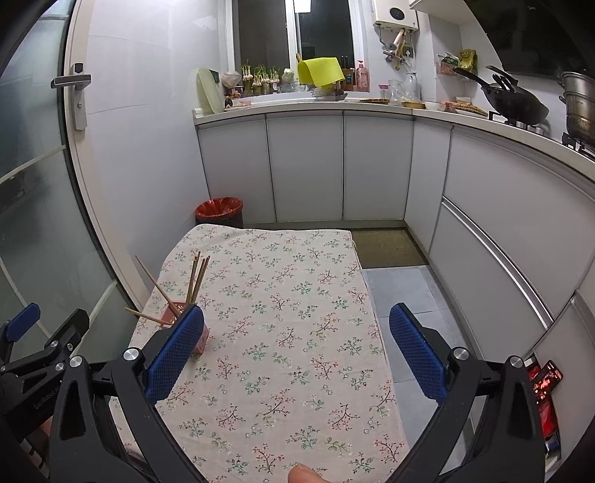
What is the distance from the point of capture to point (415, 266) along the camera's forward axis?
3.598 ft

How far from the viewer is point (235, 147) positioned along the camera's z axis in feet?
3.763

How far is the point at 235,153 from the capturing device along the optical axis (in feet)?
3.822

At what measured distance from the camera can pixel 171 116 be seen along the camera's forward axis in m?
0.827

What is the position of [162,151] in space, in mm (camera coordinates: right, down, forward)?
(-581, -396, 807)

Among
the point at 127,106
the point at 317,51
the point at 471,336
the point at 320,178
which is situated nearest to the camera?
the point at 127,106

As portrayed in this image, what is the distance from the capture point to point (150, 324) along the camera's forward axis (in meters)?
0.490

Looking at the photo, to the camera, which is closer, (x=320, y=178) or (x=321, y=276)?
(x=321, y=276)

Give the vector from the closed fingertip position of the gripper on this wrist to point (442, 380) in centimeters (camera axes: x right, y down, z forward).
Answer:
(5.2, 1.4, -6.9)

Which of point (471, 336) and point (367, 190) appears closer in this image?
point (471, 336)

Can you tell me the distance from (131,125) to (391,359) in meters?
1.263

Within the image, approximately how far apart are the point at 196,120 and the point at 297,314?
112.9cm

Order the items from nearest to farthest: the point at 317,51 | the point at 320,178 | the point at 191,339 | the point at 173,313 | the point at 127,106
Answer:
the point at 191,339 < the point at 173,313 < the point at 127,106 < the point at 320,178 < the point at 317,51

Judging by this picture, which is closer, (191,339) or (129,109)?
(191,339)

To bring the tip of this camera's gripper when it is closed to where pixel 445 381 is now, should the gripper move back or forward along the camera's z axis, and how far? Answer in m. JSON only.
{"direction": "back", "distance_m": 0.069}

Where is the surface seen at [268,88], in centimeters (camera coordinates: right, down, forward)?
(-22.0, -115.5, 143.2)

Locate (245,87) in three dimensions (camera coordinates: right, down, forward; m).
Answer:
(-0.393, -1.182, 1.422)

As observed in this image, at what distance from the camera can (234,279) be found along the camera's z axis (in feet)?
2.102

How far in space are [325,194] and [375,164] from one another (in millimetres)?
333

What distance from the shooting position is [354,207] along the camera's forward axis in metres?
1.319

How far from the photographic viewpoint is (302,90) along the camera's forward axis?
57.37 inches

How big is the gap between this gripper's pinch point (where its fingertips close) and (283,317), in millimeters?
420

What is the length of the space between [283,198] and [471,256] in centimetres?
100.9

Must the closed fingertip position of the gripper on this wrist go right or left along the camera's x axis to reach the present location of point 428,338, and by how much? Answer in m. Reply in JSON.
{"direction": "right", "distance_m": 0.055}

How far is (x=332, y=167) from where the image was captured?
1.194 meters

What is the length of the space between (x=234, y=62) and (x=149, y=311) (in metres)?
1.845

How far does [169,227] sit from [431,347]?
1039mm
